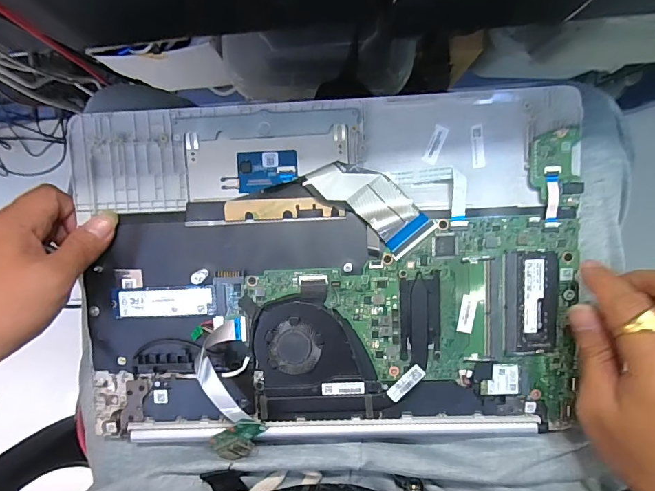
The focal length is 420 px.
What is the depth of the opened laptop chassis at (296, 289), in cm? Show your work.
Opposite edges: (83, 279), (576, 279)
Real size ≈ 34.8 cm
Size in pixels = 576 - 83 = 493 px
Distance = focal length * real size / size in pixels = 420 * 34.8 / 493 = 29.6 cm
